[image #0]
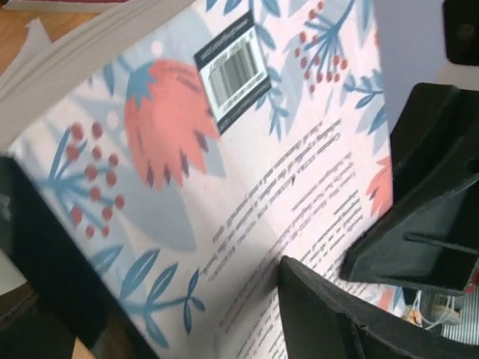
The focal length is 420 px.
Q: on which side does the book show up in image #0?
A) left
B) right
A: A
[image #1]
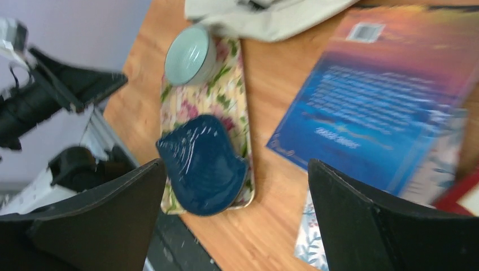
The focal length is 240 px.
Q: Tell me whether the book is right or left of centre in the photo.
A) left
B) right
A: B
